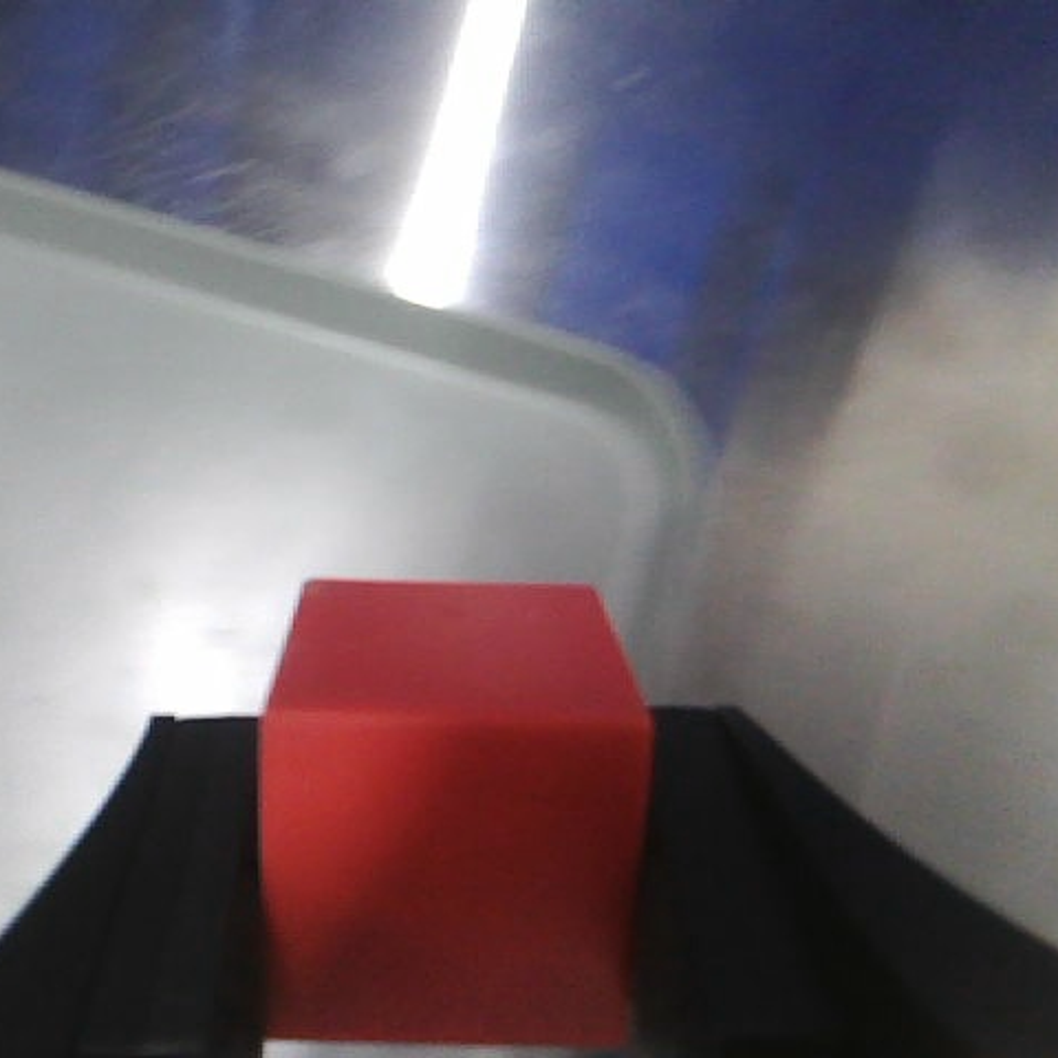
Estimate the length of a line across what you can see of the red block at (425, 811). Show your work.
Physical size ≈ 3.1 cm
Opposite edges: (260, 808), (643, 817)
Apparent size = sqrt((643 - 260)^2 + (817 - 808)^2) = 383 px
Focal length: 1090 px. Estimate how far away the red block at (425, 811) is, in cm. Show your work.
Distance = focal length * physical size / apparent size = 1090 * 3.1 / 383 = 8.8 cm
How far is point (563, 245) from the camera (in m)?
0.255
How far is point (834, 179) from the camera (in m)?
0.261
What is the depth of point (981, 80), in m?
0.267
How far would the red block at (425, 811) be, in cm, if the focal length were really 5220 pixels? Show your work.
Distance = focal length * physical size / apparent size = 5220 * 3.1 / 383 = 42.3 cm
